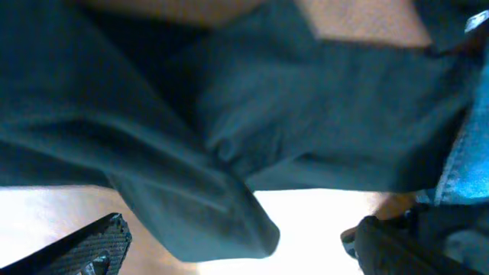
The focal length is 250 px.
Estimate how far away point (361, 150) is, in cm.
25.6
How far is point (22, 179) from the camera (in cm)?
23.6
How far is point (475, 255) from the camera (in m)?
0.22
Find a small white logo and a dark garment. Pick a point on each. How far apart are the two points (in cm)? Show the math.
Small white logo: at (476, 20), depth ≈ 20.9 cm
Dark garment: at (267, 109), depth ≈ 23.6 cm
Offset in the image plane ≈ 18.9 cm
Depth offset = 23.6 − 20.9 = 2.7 cm
Distance = √(offset in the image plane² + depth offset²) = √(18.9² + 2.7²) = 19.1 cm
